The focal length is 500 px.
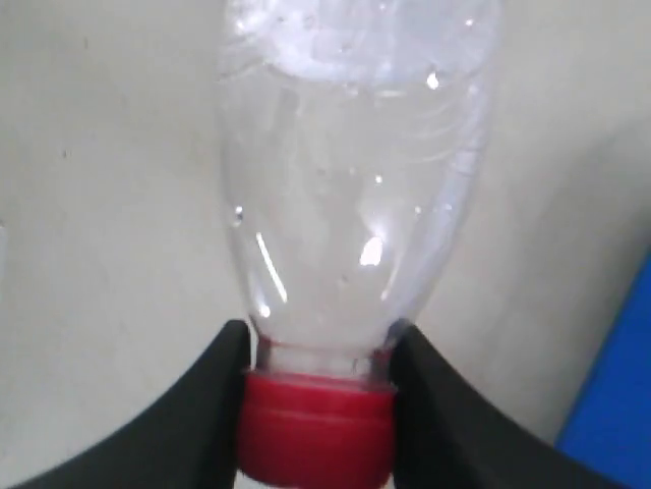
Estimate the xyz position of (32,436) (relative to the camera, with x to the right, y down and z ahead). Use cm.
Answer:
(-14.9, 10.9, 25.9)

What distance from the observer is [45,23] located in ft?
1.036

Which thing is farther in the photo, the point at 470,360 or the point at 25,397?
the point at 25,397

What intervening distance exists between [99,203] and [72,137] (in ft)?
0.162

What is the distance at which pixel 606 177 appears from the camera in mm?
140

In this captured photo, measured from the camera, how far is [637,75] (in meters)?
0.138

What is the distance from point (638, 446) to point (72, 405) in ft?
0.777

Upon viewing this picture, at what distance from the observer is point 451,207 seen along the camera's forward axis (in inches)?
6.28

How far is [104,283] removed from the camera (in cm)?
24.9

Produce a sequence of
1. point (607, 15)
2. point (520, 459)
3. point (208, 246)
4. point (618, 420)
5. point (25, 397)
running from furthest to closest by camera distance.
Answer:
point (25, 397) → point (208, 246) → point (607, 15) → point (618, 420) → point (520, 459)

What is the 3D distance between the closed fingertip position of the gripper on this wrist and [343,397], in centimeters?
3.4

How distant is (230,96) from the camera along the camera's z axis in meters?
0.213

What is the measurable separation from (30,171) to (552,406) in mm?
297

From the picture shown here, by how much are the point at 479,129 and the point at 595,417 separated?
0.086 m

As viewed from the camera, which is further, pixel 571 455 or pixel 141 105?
pixel 141 105

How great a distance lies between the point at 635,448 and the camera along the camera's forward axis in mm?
118

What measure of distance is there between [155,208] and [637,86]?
0.195 m

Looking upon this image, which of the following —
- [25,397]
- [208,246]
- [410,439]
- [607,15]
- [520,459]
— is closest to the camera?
[520,459]

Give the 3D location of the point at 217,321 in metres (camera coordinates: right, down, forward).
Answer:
(-0.044, 0.041, 0.208)

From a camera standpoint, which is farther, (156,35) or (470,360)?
(156,35)

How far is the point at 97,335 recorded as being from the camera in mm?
245

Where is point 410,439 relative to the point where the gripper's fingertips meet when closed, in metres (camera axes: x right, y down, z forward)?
(0.017, 0.009, -0.024)

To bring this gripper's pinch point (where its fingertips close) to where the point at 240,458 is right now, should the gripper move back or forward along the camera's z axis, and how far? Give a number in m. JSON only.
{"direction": "back", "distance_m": 0.027}

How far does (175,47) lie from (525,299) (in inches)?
7.68

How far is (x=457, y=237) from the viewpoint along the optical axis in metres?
0.159

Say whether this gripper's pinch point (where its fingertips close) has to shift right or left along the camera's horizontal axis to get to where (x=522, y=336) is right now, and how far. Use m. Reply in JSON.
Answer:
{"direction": "right", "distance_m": 0.058}

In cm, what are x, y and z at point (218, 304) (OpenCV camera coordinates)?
(-4.4, 3.4, 20.9)
